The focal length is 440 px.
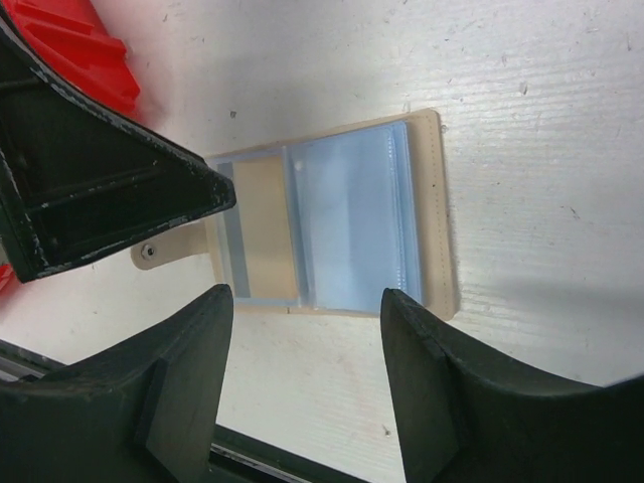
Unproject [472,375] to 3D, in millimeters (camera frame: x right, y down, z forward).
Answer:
(25, 22, 72)

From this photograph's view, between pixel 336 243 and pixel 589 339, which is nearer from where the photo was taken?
pixel 589 339

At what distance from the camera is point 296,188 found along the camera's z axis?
0.249 metres

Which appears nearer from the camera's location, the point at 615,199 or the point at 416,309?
the point at 416,309

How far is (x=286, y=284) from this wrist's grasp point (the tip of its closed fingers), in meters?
0.113

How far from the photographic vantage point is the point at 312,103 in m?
0.245

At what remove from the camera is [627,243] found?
18.2 cm

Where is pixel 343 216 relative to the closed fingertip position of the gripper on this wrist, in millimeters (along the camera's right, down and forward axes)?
(17, -31, 84)

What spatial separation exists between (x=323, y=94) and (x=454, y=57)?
7.1 cm

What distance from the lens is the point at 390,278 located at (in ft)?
0.739

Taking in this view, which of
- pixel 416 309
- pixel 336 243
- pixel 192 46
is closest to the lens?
pixel 416 309

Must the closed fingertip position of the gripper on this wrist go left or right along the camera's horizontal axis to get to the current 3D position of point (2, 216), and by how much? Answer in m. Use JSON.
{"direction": "left", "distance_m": 0.096}

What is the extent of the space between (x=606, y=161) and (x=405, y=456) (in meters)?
0.148

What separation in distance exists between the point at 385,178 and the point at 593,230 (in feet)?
0.308

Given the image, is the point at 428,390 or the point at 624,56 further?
the point at 624,56

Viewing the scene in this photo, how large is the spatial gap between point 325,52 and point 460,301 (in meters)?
0.150

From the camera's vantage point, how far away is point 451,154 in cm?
21.2

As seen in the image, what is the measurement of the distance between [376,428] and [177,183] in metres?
0.180

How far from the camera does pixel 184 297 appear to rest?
322 millimetres

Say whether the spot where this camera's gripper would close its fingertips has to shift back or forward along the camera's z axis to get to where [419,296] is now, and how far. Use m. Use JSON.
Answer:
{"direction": "forward", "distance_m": 0.073}

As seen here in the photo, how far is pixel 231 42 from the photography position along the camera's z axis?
0.870 ft

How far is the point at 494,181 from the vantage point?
204 mm

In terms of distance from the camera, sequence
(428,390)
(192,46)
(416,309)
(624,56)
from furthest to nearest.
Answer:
(192,46) → (624,56) → (416,309) → (428,390)

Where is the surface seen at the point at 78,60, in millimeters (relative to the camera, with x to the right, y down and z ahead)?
(-155, -115, 272)

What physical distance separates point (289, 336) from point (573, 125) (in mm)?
192

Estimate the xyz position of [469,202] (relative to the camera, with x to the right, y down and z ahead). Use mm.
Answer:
(71, -19, 211)

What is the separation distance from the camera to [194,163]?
0.584 feet
